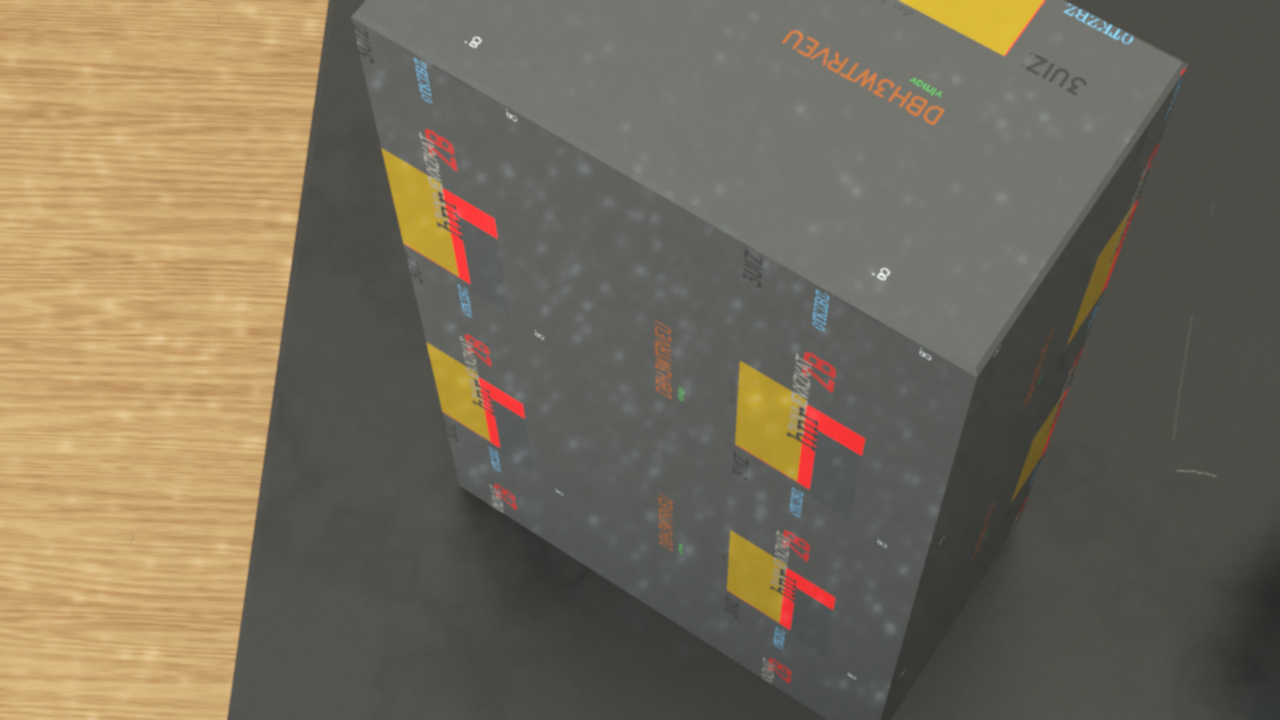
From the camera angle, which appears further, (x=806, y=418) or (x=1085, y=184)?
(x=806, y=418)

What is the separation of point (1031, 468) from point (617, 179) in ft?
0.492

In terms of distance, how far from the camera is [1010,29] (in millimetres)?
307

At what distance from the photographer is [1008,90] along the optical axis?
30.3cm

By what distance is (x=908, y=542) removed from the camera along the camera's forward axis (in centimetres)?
34.2

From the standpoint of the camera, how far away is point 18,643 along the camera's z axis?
1.317 meters

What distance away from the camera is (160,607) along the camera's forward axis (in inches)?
52.22

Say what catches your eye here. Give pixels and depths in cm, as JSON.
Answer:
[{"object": "box", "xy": [764, 290], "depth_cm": 30.1}]

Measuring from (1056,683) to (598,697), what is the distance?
94 mm

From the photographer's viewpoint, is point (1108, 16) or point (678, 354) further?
point (1108, 16)

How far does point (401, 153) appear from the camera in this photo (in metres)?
0.340

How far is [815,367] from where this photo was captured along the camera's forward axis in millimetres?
311

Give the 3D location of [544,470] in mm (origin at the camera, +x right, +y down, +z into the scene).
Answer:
(-19, 22, 422)

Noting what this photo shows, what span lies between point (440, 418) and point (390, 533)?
0.094ft

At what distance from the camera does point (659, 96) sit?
0.303m

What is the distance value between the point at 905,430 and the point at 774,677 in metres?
0.141

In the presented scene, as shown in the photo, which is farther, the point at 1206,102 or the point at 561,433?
the point at 1206,102

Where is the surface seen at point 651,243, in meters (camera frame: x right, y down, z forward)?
(0.002, -0.017, 0.311)
